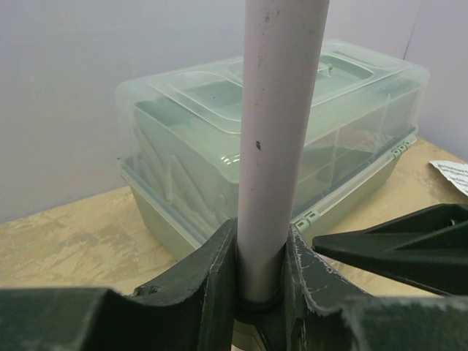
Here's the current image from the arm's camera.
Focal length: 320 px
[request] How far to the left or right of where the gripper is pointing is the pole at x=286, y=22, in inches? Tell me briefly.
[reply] 0.4 inches right, approximately.
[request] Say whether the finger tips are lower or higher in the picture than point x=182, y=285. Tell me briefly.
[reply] The finger tips are higher in the picture.
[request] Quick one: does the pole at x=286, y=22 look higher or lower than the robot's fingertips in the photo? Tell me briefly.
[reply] In the photo, the pole at x=286, y=22 appears higher than the robot's fingertips.
